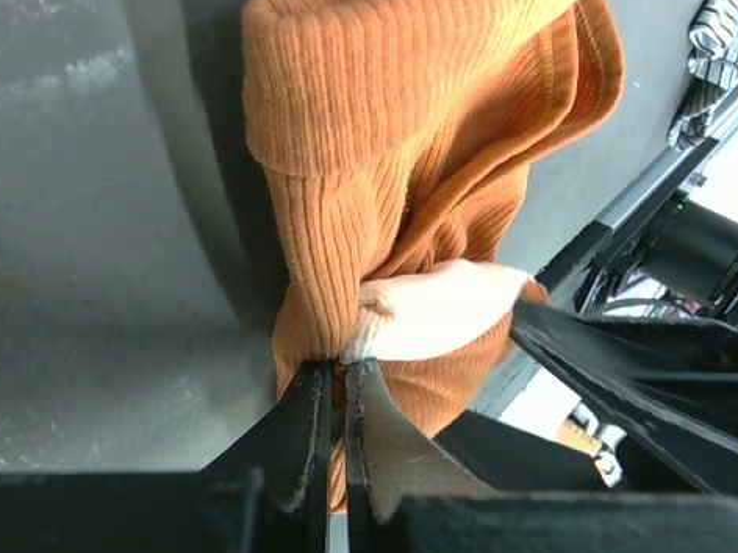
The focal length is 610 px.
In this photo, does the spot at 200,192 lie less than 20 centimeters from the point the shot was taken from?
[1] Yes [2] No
1

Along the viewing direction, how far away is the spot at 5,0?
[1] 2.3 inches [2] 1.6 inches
1

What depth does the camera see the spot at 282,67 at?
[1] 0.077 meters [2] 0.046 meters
1

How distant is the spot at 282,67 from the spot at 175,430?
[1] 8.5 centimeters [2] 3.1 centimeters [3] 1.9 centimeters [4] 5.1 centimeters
1

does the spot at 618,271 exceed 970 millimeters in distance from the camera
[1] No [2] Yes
1

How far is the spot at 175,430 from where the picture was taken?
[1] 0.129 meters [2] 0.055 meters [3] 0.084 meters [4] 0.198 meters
1

